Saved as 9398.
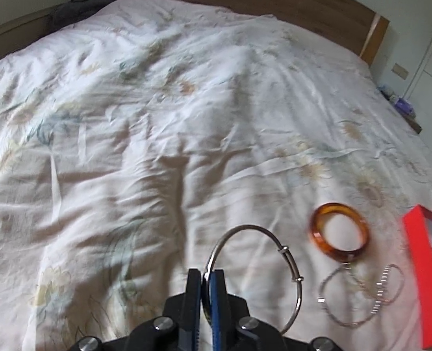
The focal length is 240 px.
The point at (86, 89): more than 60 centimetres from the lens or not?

No

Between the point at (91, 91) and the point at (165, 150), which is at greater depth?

point at (91, 91)

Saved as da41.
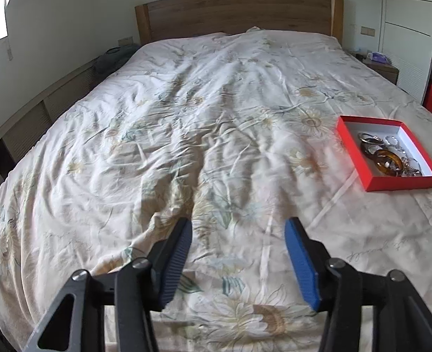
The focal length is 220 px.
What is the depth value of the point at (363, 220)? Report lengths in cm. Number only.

28.5

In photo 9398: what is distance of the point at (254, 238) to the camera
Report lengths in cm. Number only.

22.4

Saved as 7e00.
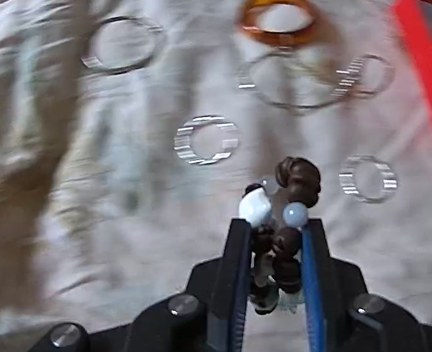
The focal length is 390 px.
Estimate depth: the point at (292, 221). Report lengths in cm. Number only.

11.8

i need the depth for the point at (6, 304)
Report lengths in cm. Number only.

19.5

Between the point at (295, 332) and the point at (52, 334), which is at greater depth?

point at (295, 332)

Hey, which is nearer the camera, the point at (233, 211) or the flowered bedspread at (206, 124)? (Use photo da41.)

point at (233, 211)

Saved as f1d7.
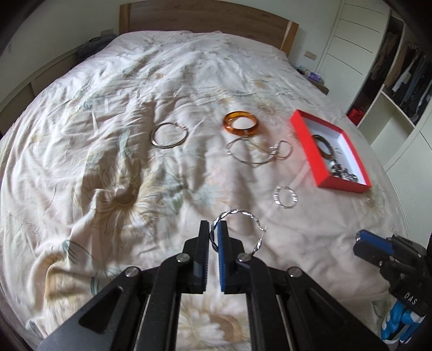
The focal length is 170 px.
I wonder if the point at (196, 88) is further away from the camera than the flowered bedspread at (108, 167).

Yes

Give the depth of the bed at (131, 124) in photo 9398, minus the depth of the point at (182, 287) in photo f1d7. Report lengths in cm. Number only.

22.6

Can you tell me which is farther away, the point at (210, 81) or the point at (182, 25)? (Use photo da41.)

point at (182, 25)

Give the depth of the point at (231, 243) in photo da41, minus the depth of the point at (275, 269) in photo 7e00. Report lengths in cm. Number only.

18.6

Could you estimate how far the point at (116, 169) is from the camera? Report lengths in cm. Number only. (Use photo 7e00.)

26.1

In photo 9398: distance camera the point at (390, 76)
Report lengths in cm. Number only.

149.7

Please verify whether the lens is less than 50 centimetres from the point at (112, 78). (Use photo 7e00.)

Yes

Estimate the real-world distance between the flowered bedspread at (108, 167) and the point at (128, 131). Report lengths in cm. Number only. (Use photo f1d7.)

7.9

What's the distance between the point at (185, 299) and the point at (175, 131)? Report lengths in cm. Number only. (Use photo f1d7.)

27.6

